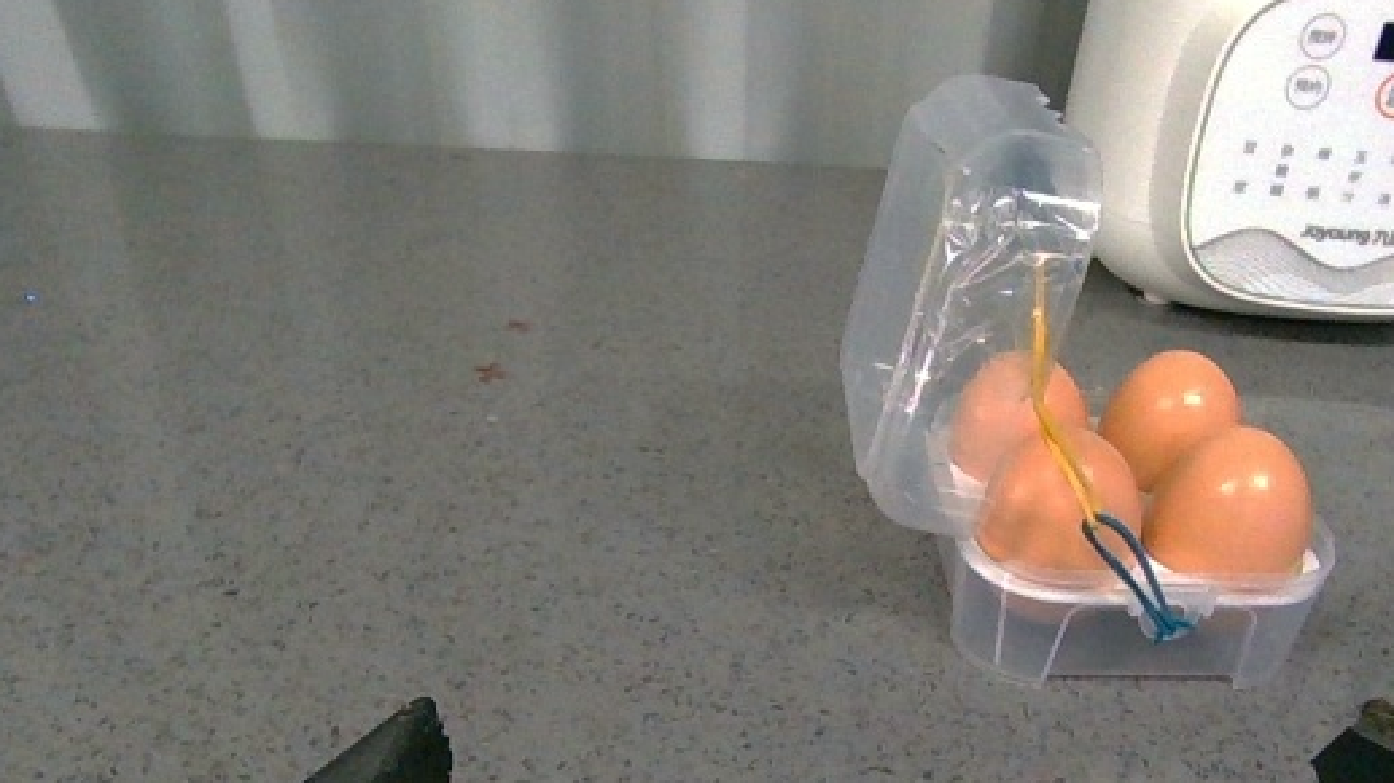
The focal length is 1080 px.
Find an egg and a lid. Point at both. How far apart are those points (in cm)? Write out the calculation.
Egg: pixel (1231, 512), depth ~ 26.5 cm
Lid: pixel (991, 200), depth ~ 21.9 cm
Offset across the image ~ 9.3 cm
Depth offset = 26.5 - 21.9 = 4.6 cm
Distance = sqrt(offset across the image**2 + depth offset**2) = sqrt(9.3**2 + 4.6**2) = 10.4 cm
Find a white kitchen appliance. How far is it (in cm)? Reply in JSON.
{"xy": [1325, 95], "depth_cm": 42.6}
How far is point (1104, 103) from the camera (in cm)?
50.2
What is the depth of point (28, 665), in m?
0.268
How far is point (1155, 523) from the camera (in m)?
0.279
